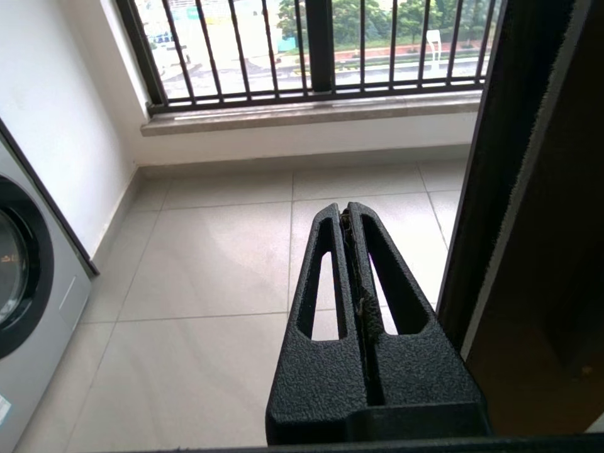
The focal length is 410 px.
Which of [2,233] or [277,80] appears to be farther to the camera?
[277,80]

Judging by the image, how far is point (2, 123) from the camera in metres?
1.14

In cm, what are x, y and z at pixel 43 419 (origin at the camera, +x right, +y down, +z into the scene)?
(-74.7, 55.6, 117.5)

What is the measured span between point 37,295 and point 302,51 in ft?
4.28

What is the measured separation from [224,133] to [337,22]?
25.66 inches

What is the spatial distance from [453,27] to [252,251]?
121.6cm

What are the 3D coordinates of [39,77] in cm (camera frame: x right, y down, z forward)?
(-84.3, -48.1, 131.6)

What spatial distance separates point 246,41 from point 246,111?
0.28 m

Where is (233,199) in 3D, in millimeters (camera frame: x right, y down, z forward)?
(-300, -117, 1778)

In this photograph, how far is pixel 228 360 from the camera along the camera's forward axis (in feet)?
4.12

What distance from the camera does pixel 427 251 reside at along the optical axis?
1.49 metres

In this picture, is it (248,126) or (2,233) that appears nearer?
(2,233)

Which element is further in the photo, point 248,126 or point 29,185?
point 248,126

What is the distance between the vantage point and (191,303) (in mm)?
1419

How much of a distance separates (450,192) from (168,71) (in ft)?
4.30

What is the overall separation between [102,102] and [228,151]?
0.54 m

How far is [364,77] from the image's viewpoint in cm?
175.6

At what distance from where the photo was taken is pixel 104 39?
1.57m

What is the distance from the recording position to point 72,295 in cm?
135.3

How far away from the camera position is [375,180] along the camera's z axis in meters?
1.79

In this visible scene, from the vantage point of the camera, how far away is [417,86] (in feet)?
5.78
